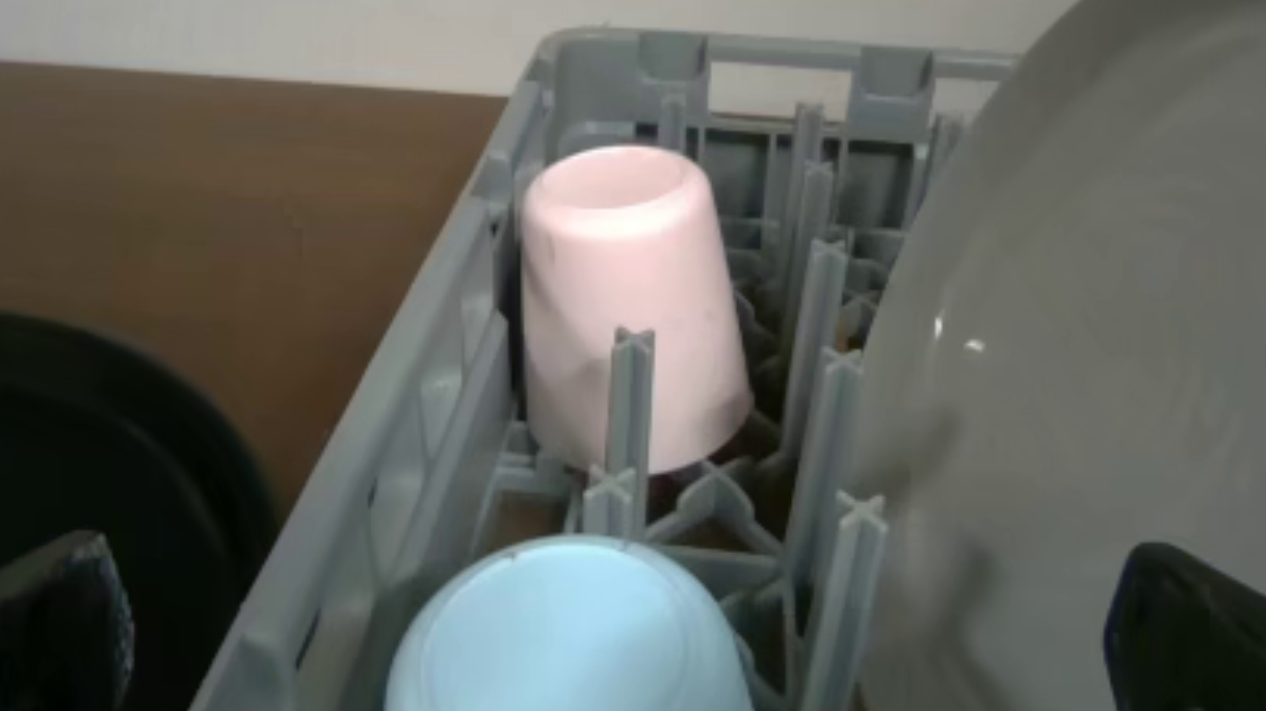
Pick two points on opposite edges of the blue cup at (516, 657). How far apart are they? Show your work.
Physical size ~ 5.8 cm
Edges: (394, 657), (740, 657)
Size in the image = 740 - 394 = 346 px
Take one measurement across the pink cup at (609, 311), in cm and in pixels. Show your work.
Physical size ~ 6.5 cm
Edges: (522, 321), (733, 299)
Size in the image = sqrt((733 - 522)**2 + (321 - 299)**2) = 212 px
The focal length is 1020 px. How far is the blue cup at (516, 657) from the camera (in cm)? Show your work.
Distance = focal length * physical size / size in the image = 1020 * 5.8 / 346 = 17.1 cm
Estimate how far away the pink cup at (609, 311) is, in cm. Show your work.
Distance = focal length * physical size / size in the image = 1020 * 6.5 / 212 = 31.3 cm
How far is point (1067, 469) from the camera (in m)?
0.236
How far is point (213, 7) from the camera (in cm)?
63.5
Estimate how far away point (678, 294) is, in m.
0.296
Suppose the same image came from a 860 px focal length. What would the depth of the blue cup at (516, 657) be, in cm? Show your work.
Distance = focal length * physical size / size in the image = 860 * 5.8 / 346 = 14.4 cm
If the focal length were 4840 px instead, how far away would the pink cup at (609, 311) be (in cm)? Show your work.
Distance = focal length * physical size / size in the image = 4840 * 6.5 / 212 = 148.4 cm
